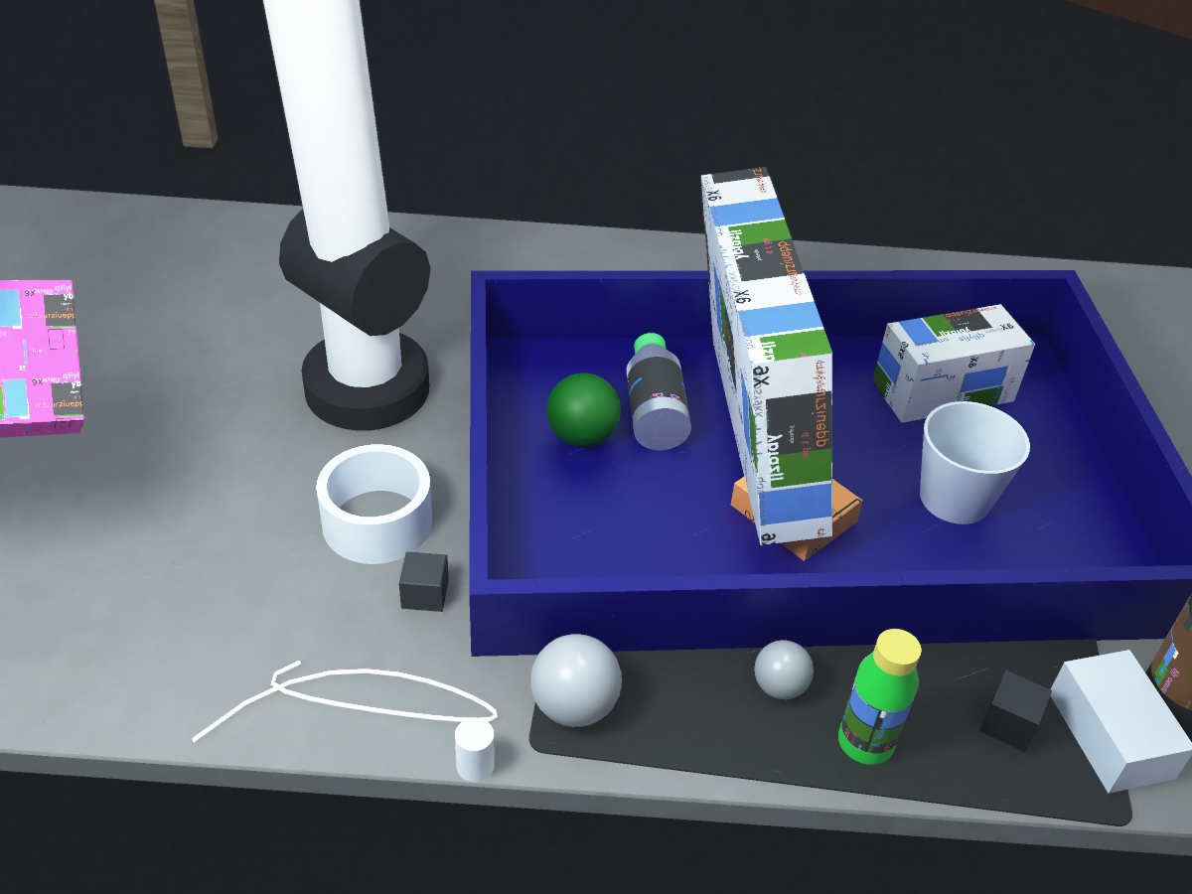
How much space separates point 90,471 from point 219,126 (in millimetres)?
1844

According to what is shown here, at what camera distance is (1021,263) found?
140.5cm

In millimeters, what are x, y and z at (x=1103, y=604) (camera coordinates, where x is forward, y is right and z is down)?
(995, 396, 123)

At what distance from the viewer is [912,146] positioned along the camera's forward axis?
2846 mm

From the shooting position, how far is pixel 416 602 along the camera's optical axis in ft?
3.311

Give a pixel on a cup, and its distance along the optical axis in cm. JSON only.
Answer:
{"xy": [972, 448], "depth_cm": 113.2}

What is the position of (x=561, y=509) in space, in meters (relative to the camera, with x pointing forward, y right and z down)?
(1.100, -0.030, 0.054)

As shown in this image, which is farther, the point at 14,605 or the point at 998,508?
the point at 998,508

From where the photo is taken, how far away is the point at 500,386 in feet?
3.973

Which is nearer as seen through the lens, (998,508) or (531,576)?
(531,576)

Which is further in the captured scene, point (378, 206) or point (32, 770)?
point (378, 206)

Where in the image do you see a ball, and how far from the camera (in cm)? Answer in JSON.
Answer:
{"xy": [784, 670], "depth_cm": 94.1}

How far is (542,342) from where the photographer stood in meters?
1.262

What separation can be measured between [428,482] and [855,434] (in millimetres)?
406

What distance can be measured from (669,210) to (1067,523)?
1.620 meters

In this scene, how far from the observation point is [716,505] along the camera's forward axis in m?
1.112

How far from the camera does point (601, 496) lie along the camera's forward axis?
1.113 meters

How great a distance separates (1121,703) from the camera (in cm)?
93.3

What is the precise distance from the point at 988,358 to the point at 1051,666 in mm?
306
